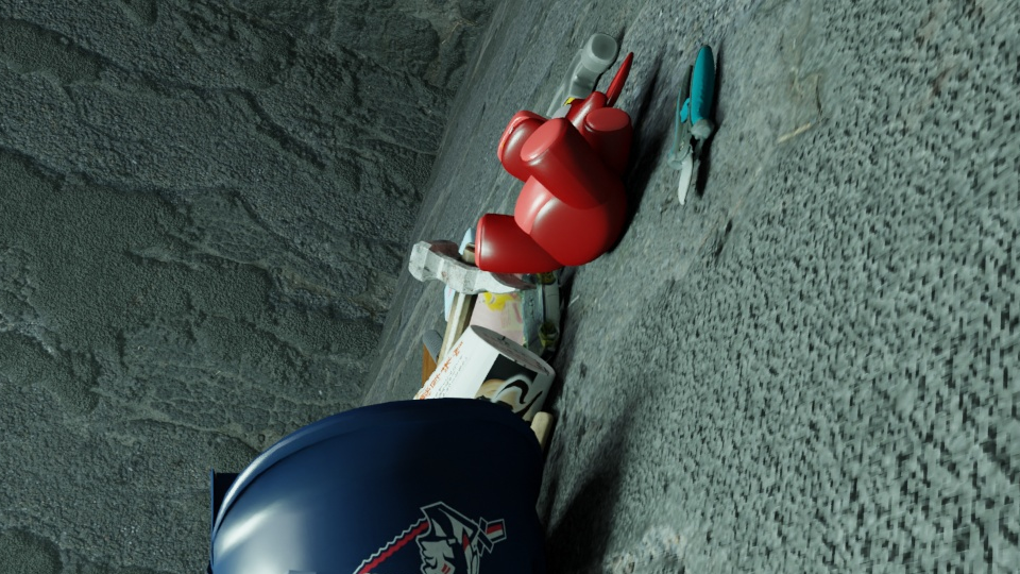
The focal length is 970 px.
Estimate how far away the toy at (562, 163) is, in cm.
84.1
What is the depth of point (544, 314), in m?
0.89
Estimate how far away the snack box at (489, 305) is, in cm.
99.7
